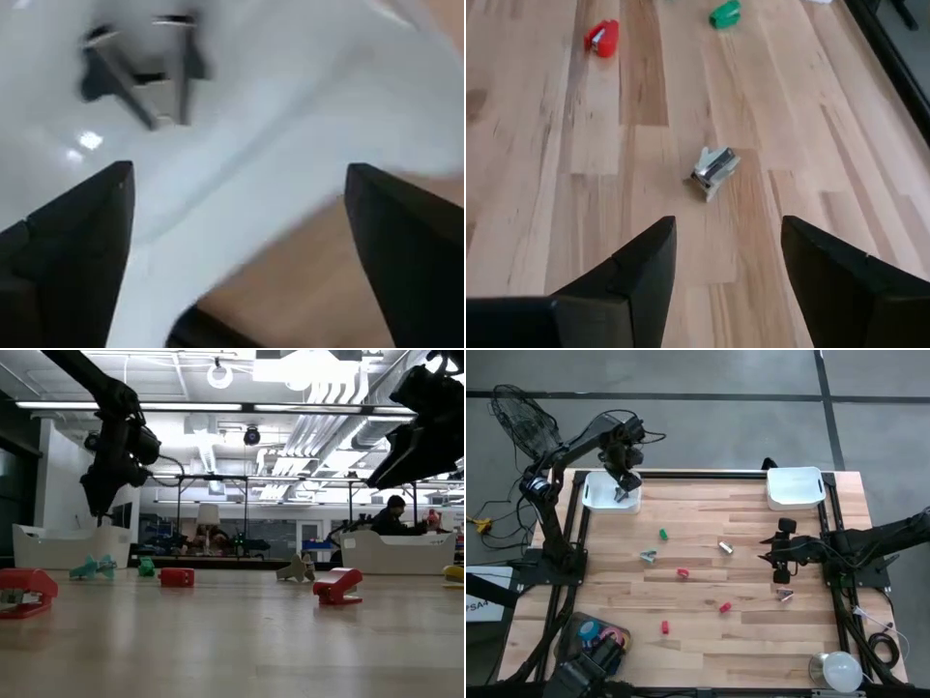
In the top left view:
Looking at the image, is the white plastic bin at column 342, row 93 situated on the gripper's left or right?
right
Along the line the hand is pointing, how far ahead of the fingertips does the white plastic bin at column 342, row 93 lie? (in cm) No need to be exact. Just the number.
11
